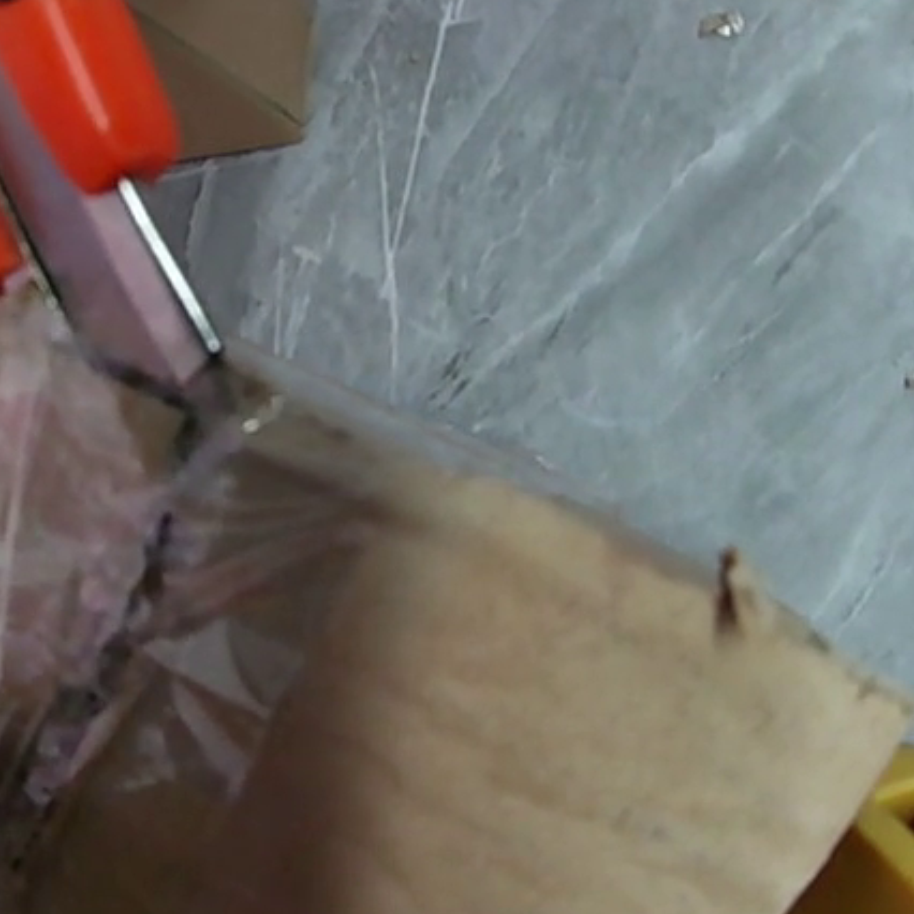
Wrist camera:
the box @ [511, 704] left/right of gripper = Right.
